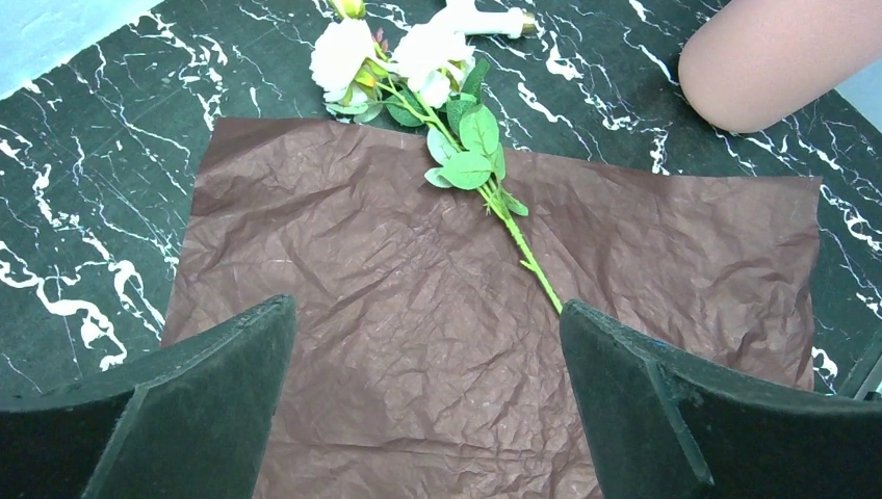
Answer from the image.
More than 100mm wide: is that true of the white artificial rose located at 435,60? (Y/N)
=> N
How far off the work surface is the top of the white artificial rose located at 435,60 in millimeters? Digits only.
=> 50
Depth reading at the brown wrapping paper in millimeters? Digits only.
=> 372
